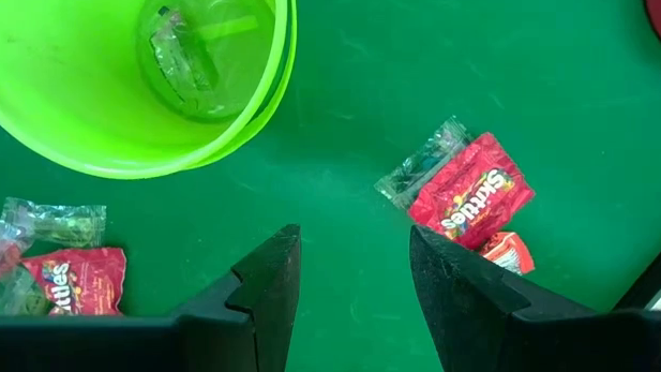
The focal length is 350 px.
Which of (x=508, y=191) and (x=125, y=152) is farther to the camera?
(x=508, y=191)

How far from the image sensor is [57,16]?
18.8 centimetres

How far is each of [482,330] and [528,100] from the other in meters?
0.24

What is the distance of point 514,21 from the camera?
9.70 inches

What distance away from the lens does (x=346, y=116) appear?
26.2 centimetres

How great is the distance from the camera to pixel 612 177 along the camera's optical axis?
26.8 cm

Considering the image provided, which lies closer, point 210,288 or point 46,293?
point 210,288

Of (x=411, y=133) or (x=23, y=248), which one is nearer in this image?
(x=411, y=133)

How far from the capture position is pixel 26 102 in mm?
162

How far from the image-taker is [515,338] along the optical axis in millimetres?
56

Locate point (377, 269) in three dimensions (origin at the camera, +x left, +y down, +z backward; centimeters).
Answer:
(-3.9, 6.9, -28.8)

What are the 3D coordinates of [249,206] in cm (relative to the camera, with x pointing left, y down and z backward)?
(6.5, 1.6, -27.8)

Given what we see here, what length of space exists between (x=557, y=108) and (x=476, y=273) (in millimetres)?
245

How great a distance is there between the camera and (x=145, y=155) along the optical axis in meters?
0.17

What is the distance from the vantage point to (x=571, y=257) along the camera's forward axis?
11.12 inches

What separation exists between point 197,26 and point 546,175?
28.5 centimetres

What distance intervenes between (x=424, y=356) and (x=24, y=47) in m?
0.35

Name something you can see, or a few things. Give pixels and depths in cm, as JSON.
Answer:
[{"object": "green cup", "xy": [120, 91], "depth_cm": 22.5}]
